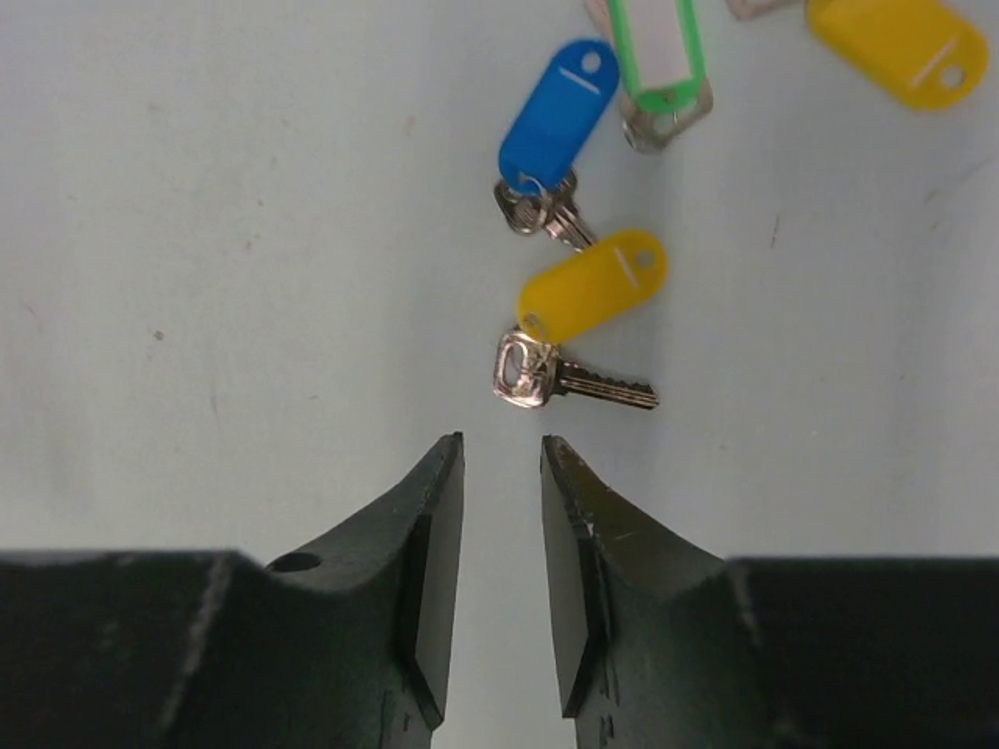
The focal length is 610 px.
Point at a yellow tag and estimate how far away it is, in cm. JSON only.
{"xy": [917, 47], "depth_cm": 15.9}
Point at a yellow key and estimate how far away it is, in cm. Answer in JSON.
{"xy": [618, 273], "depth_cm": 18.7}
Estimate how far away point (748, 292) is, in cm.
18.1
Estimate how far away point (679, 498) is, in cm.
19.5
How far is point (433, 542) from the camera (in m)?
0.08
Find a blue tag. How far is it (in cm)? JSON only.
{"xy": [573, 92], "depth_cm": 18.3}
